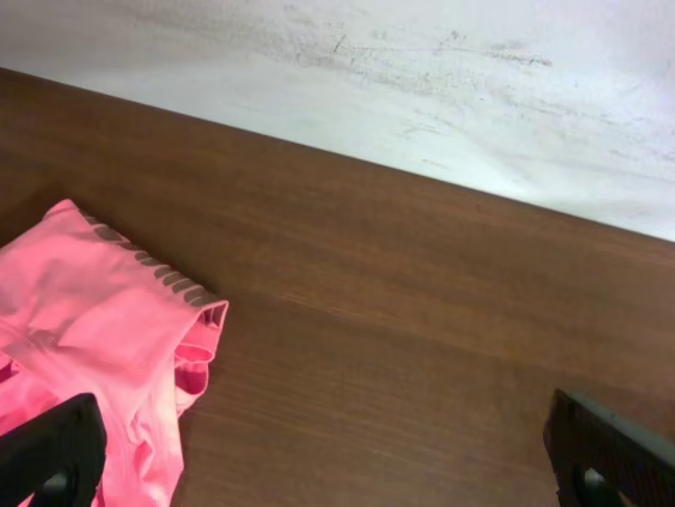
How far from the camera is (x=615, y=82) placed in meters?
0.273

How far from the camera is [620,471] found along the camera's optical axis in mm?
73

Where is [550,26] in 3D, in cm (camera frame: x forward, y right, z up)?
(24.7, 11.5, 12.3)

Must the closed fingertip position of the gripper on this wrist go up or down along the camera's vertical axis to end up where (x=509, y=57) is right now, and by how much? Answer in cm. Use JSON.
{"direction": "up", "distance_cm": 15.1}

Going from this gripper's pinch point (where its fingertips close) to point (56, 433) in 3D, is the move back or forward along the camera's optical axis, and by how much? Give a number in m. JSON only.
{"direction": "back", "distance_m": 0.017}

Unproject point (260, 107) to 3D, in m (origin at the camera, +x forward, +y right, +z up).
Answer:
(0.388, -0.065, 0.124)

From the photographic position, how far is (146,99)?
42.0 centimetres

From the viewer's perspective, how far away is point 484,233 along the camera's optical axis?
1.397ft

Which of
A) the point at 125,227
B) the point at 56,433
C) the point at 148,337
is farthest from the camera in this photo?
the point at 125,227

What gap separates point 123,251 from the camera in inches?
13.73

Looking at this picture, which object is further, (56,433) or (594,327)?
(594,327)

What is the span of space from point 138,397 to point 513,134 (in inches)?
12.93

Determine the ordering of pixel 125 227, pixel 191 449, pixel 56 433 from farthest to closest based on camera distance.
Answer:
1. pixel 125 227
2. pixel 191 449
3. pixel 56 433

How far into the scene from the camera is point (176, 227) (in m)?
0.398

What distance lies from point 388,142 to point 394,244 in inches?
3.52

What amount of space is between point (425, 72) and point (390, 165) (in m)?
0.135

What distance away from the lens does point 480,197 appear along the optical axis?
0.435 meters

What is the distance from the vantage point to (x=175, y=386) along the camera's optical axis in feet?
1.097

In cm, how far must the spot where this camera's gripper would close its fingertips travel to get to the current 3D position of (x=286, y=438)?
29.1

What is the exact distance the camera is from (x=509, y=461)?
37.3 cm

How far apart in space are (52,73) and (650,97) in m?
0.481

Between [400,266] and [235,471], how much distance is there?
215 mm

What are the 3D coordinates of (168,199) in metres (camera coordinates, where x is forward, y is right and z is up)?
(0.404, -0.151, 0.048)

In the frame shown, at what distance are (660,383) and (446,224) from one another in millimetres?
233

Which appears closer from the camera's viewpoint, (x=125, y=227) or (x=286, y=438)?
(x=286, y=438)

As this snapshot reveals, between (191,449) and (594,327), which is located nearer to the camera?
(191,449)

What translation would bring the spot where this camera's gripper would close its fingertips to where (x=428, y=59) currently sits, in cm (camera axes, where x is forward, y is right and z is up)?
(19.6, 6.1, 15.7)
